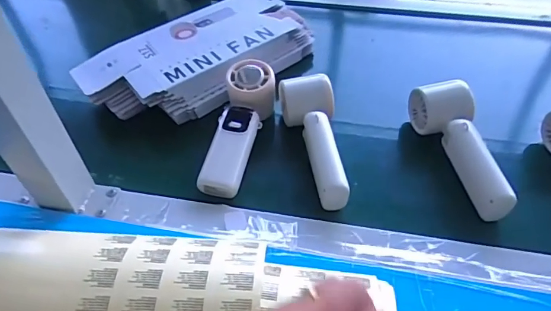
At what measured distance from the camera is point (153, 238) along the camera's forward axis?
0.383m

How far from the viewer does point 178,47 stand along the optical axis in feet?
1.735

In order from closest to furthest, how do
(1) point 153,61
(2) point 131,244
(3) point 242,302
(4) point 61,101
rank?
(3) point 242,302, (2) point 131,244, (1) point 153,61, (4) point 61,101

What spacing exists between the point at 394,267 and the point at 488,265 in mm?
90

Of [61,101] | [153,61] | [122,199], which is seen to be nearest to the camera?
[122,199]

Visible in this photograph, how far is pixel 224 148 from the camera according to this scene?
451 mm

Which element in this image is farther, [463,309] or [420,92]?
[420,92]

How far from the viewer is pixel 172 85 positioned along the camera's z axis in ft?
1.599

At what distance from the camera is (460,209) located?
1.407ft

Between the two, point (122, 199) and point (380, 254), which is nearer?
point (380, 254)

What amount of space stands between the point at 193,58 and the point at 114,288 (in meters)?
0.285

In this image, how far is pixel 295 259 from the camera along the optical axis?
376 millimetres

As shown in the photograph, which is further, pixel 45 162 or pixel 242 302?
pixel 45 162

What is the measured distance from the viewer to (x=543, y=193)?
494 millimetres

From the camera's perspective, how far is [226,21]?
0.568 m

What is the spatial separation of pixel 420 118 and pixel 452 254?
0.160 metres

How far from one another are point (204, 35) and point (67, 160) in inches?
9.41

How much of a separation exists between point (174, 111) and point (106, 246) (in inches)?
7.47

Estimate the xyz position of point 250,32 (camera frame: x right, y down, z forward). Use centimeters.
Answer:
(-3.2, -15.9, 54.9)

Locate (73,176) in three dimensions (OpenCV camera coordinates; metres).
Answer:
(-0.195, 0.020, 0.411)

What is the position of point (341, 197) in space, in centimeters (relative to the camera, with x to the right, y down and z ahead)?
(6.5, 4.1, 41.6)

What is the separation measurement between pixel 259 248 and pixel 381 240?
0.388 feet

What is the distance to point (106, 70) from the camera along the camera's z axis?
0.515 meters
